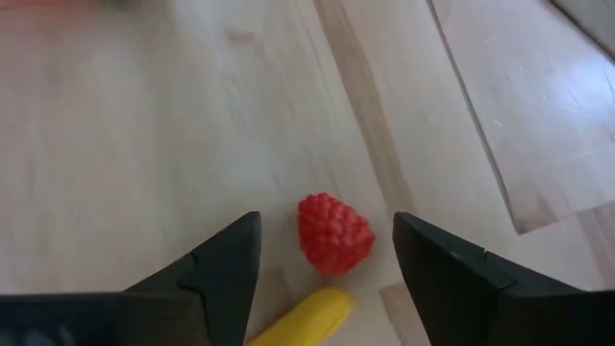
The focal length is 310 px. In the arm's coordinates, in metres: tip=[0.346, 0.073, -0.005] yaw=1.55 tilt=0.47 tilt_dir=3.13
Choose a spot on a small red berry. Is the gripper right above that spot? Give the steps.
Small red berry: at (334, 234)
Spot straight below the gripper: (336, 225)
Error right in the image ≈ -0.001 m
Error up in the image ≈ -0.002 m
Image right, in the arm's axes = (cos(yaw), sin(yaw)) = (cos(1.55), sin(1.55)) = (0.021, 1.000)
Image up, in the arm's axes = (-sin(yaw), cos(yaw)) = (-1.000, 0.021)
Move = error right · image right + error up · image up = -0.001 · (0.021, 1.000) + (-0.002) · (-1.000, 0.021) = (0.002, -0.001) m
Target = tip + move = (0.346, 0.073) + (0.002, -0.001) = (0.348, 0.072) m
Distance to move = √(0.002² + (-0.001)²) = 0.002 m
Lined up (within 0.02 m)? 0.002 < 0.02, so yes
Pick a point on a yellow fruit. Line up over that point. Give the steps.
Yellow fruit: at (300, 317)
Spot straight below the gripper: (336, 225)
Error right in the image ≈ -0.011 m
Error up in the image ≈ -0.029 m
Image right, in the arm's axes = (cos(yaw), sin(yaw)) = (cos(1.55), sin(1.55)) = (0.021, 1.000)
Image up, in the arm's axes = (-sin(yaw), cos(yaw)) = (-1.000, 0.021)
Move = error right · image right + error up · image up = -0.011 · (0.021, 1.000) + (-0.029) · (-1.000, 0.021) = (0.029, -0.012) m
Target = tip + move = (0.346, 0.073) + (0.029, -0.012) = (0.375, 0.061) m
Distance to move = √(0.029² + (-0.012)²) = 0.031 m
Lined up to begin with (within 0.02 m)? 0.031 ≥ 0.02, so no
